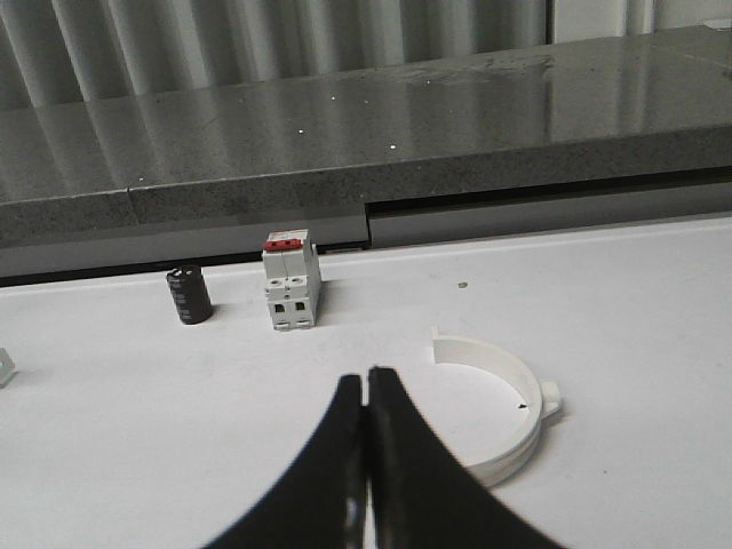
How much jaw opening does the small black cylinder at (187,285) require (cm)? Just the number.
2.8
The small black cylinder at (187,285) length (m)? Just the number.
0.053
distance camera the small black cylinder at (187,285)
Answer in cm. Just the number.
49.0
